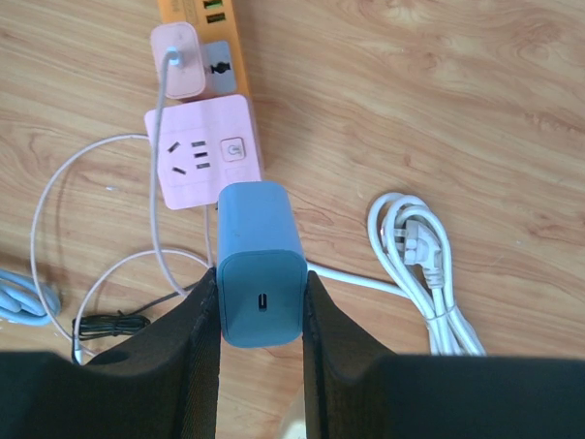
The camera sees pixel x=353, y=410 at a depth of 4.8 centimeters.
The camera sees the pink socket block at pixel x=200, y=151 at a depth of 23.8 centimeters.
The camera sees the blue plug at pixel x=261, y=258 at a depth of 12.2 centimeters.
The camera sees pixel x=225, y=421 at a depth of 38.2 centimeters.
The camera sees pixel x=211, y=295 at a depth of 11.5 centimeters.
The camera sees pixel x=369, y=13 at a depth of 30.8 centimeters.
